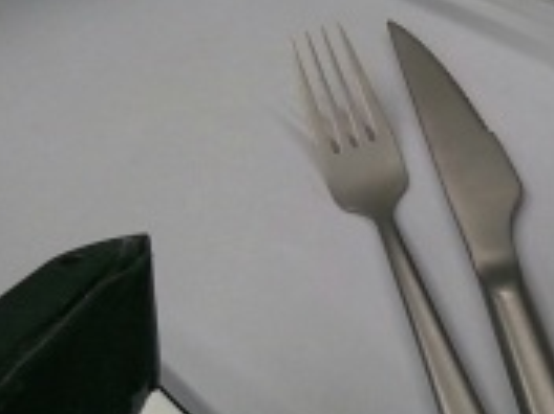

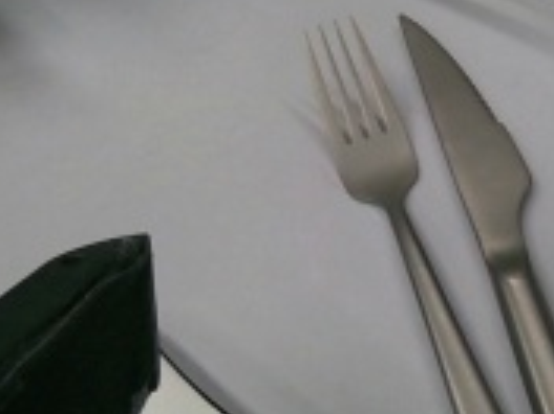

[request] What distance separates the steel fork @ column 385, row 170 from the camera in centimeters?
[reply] 20.2 cm
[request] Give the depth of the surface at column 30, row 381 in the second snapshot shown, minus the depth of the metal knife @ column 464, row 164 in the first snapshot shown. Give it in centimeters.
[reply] -12.3 cm
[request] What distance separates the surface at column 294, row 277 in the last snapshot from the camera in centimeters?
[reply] 18.8 cm
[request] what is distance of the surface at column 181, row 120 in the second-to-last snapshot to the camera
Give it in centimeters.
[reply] 24.9 cm
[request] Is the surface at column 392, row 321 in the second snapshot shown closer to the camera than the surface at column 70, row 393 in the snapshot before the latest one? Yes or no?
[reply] no
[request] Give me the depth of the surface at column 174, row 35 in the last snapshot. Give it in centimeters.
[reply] 29.5 cm
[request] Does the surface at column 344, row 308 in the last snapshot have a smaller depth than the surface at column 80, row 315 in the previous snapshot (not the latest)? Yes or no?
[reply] no
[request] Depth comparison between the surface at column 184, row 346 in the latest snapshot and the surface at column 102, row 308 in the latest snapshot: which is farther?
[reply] the surface at column 184, row 346 in the latest snapshot
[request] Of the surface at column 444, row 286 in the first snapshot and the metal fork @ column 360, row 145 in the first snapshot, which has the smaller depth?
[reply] the surface at column 444, row 286 in the first snapshot
